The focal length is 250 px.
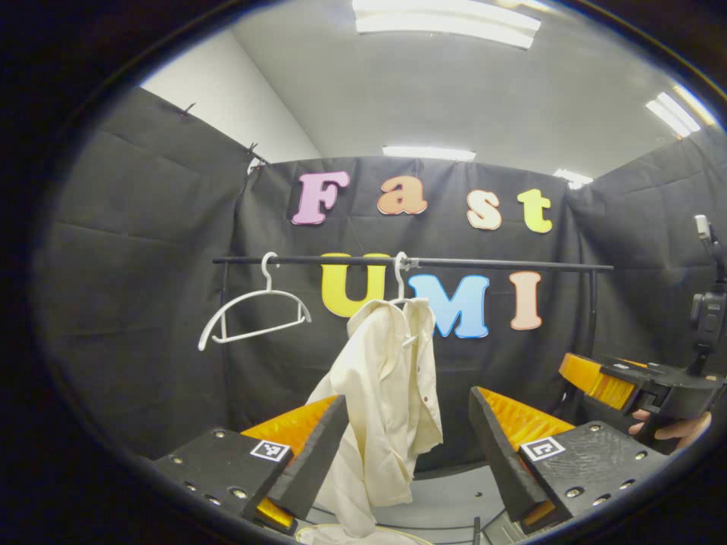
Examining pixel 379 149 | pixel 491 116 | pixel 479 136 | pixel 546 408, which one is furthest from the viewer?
pixel 379 149

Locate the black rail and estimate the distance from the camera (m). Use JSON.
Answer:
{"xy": [497, 265], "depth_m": 0.435}

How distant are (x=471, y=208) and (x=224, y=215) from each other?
4.490 ft

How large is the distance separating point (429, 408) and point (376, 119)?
3051 mm

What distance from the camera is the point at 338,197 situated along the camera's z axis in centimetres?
125.0

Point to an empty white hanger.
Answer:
(254, 313)

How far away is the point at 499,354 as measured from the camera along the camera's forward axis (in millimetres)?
988

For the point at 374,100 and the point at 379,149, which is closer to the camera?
the point at 374,100

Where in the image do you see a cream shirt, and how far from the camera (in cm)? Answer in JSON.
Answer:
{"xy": [388, 378], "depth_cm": 38.5}

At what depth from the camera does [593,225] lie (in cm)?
80.9

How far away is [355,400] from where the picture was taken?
0.937ft

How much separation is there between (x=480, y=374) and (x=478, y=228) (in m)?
0.847

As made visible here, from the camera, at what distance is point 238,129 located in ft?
4.951

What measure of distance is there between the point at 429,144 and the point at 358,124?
3.181ft

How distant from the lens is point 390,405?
15.40 inches

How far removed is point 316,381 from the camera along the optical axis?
1.074m

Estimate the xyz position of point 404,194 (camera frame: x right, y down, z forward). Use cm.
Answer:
(20.6, -47.1, 120.2)

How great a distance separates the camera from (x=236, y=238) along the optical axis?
4.089 feet

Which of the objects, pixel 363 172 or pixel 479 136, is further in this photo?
pixel 479 136

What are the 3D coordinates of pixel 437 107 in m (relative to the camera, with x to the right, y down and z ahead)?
(0.692, -2.045, 1.962)
